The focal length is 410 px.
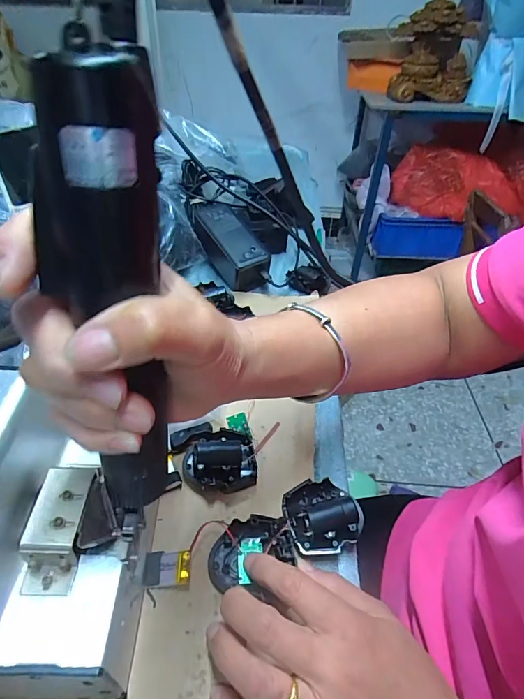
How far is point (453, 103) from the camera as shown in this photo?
1285mm

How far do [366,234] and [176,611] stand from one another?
1.50 metres

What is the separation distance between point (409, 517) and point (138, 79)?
48.7 centimetres

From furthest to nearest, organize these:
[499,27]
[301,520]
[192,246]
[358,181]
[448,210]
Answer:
[358,181] > [448,210] > [499,27] > [192,246] > [301,520]

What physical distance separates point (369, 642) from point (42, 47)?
2634 millimetres

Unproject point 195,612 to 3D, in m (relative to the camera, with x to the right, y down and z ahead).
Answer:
(-0.044, 0.173, 0.273)

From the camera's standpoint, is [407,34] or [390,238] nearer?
[407,34]

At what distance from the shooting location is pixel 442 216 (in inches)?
56.53

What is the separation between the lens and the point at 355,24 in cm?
153.4

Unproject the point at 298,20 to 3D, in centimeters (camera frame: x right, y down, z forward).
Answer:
(13.7, -124.9, 151.7)

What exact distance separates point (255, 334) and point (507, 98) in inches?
56.95

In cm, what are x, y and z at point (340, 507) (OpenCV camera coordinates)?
(5.8, 11.7, 30.8)

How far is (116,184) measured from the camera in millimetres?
127

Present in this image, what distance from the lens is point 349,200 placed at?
6.010ft

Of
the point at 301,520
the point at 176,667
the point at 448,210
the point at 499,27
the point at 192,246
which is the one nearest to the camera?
the point at 176,667

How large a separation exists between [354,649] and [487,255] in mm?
271

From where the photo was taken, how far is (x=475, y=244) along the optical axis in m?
1.34

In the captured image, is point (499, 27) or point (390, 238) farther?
point (390, 238)

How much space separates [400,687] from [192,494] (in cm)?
18.0

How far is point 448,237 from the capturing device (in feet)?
4.84

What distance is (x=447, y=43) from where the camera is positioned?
119.9cm

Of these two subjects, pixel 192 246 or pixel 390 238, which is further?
pixel 390 238

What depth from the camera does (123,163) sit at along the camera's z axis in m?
0.12
